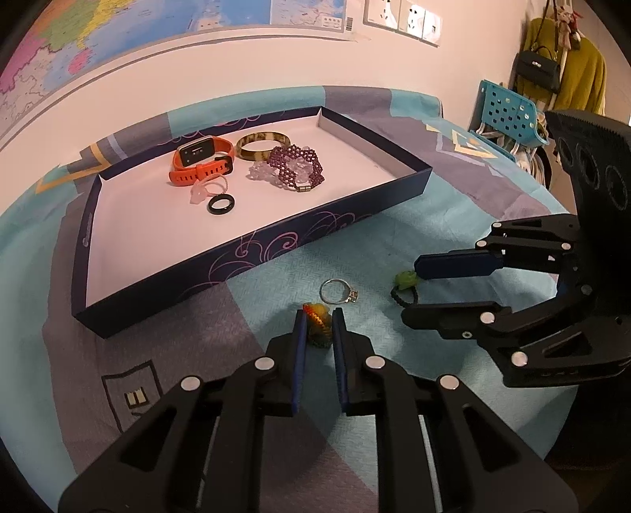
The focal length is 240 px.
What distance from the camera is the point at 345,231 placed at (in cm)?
17.8

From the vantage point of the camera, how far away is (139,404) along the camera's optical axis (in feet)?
0.279

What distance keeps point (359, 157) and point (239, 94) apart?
0.211 m

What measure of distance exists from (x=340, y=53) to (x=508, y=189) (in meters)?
0.356

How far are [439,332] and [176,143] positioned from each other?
0.960 ft

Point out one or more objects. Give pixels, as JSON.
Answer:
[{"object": "orange watch", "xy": [198, 161]}, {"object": "brown bangle", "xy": [262, 144]}, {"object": "silver ring", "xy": [336, 291]}, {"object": "purple bead bracelet", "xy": [295, 170]}, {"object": "blue perforated rack", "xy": [508, 109]}, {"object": "pink ring", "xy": [204, 191]}]

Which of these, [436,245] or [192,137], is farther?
[192,137]

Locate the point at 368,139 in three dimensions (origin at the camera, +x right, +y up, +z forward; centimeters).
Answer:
(5.9, 13.1, 24.9)

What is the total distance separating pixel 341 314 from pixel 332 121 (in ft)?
0.870

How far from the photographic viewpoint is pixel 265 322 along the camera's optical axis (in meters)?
0.128

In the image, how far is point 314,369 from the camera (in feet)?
0.374

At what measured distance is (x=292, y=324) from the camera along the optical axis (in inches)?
5.09

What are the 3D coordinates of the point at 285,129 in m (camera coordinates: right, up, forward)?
(-0.041, 0.161, 0.281)

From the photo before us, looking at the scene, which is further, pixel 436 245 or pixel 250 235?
pixel 436 245

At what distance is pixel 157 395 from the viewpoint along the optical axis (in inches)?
3.59

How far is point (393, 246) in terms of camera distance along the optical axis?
17.3 cm

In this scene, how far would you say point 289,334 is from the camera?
9.9 centimetres

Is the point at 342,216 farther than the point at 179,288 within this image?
Yes
